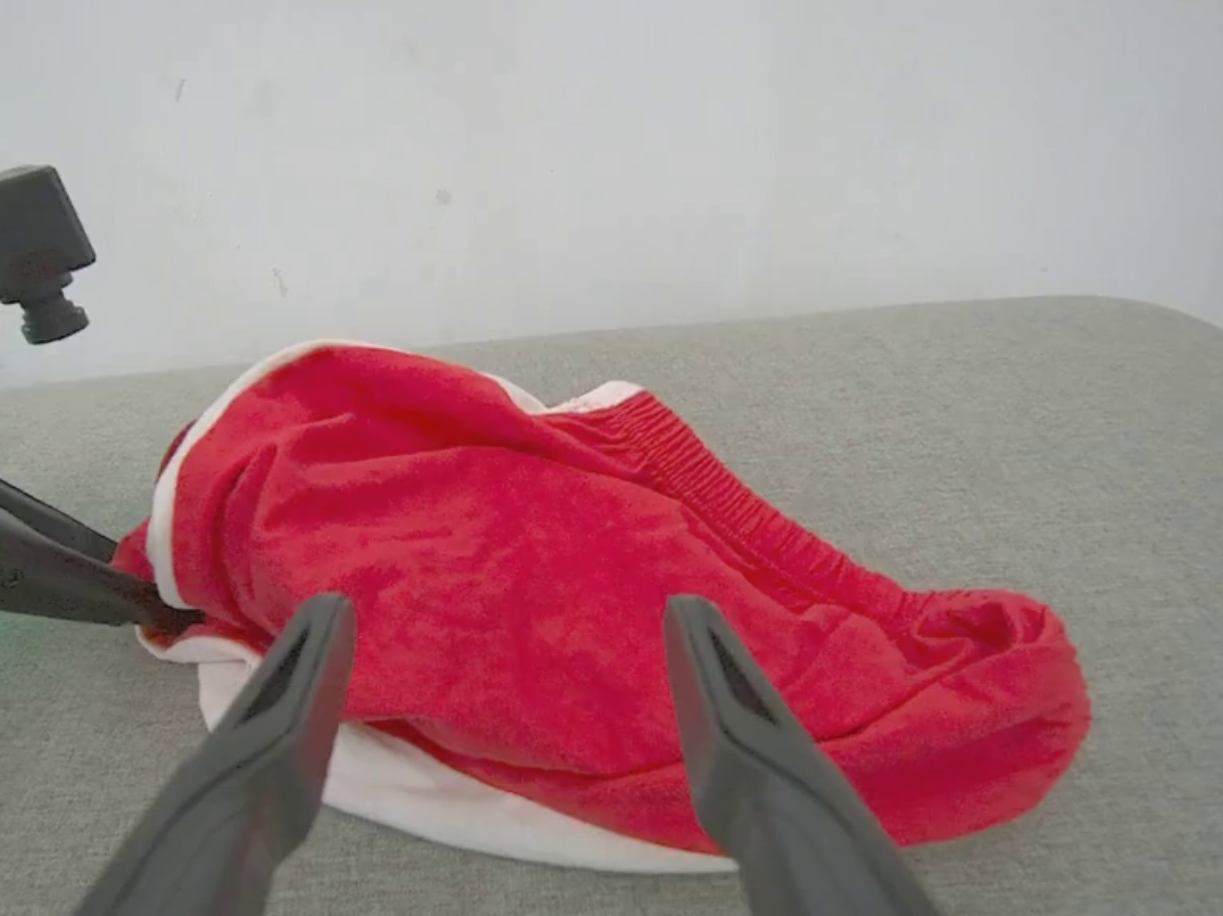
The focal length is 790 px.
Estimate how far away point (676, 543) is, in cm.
20.8
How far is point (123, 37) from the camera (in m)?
0.461
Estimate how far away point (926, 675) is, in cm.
18.3
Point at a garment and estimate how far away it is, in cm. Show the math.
Location: (379, 477)
Edges: (570, 864), (638, 389)
Size in the image = √((638 - 570)² + (864 - 389)²) = 480 px
True size ≈ 13.6 cm
Distance = focal length × true size / size in the image = 790 × 13.6 / 480 = 22.4 cm
